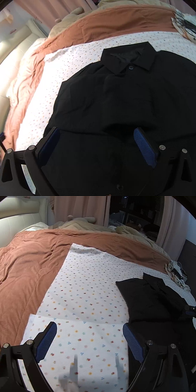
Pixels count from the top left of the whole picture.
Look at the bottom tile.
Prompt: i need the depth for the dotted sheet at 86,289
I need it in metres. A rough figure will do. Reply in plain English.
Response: Depth: 0.34 m.

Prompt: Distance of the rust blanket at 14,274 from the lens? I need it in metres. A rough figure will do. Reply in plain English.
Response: Close to 0.30 m.

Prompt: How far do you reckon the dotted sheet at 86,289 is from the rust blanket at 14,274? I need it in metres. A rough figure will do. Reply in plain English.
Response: It's about 0.37 m.

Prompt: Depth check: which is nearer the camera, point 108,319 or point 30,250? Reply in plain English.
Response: Point 108,319, it seems.

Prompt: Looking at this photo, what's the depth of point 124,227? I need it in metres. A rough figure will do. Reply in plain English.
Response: 0.83 m.

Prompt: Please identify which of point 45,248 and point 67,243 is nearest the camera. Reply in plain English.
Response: Point 45,248 is closest.

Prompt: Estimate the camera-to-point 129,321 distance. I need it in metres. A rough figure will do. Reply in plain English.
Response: Close to 0.26 m.

